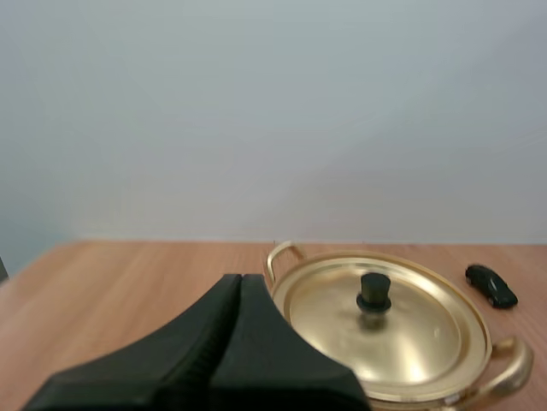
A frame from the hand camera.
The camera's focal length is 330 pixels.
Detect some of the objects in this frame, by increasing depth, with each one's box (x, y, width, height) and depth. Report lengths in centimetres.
1. gold metal pot: [266, 241, 267, 170]; 23.5 cm
2. black plastic object: [356, 272, 35, 41]; 25.2 cm
3. black plastic object: [465, 265, 53, 44]; 39.2 cm

